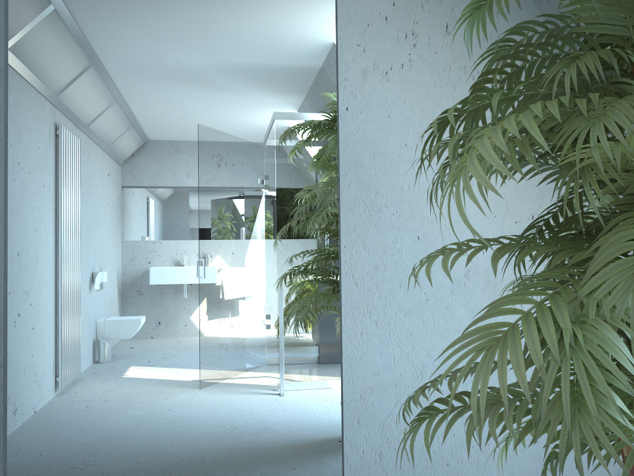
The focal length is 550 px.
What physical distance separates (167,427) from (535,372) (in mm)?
1445

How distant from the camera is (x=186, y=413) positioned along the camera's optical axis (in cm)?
184

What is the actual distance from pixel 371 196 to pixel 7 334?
128cm

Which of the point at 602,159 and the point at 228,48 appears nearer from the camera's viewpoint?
the point at 602,159

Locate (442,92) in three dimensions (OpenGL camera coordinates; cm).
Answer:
(46, 53, -202)

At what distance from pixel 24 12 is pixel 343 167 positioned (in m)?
1.17

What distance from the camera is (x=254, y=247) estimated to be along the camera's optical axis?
1903 millimetres

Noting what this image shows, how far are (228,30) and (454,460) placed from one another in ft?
5.67

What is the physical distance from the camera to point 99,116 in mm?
1827

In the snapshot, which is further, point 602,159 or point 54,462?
point 54,462

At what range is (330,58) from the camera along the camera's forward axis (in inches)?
77.5

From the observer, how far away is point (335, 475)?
1927mm

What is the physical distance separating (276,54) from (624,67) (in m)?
1.20

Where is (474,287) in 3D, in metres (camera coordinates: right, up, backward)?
(0.58, -0.18, -2.02)

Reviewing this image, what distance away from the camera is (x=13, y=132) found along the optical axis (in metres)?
1.78

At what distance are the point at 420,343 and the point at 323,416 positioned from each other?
430mm

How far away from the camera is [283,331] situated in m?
1.91

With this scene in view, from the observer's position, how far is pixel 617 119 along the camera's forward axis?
2.41 feet

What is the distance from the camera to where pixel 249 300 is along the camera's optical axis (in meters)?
1.89

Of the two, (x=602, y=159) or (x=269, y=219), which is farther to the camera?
(x=269, y=219)

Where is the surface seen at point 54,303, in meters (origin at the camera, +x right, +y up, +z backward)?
(-0.85, -0.21, -1.78)
